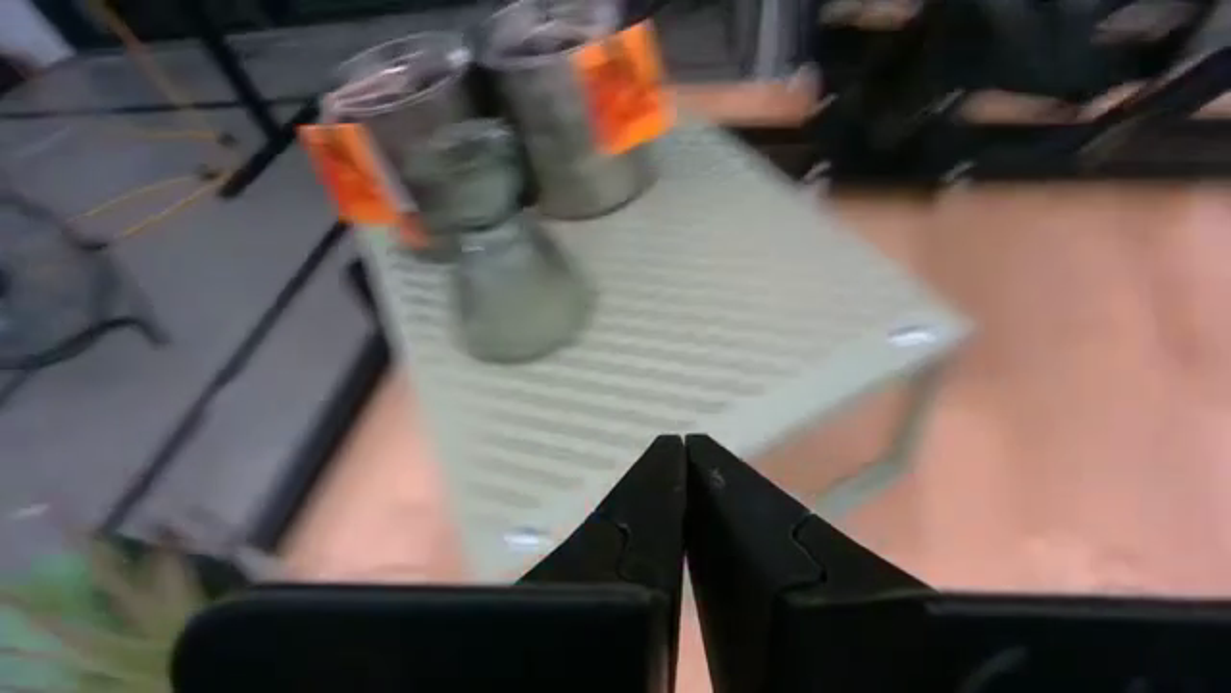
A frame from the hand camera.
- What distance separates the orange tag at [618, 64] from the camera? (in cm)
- About 28.5 centimeters
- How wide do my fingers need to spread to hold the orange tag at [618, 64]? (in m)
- About 0.036 meters
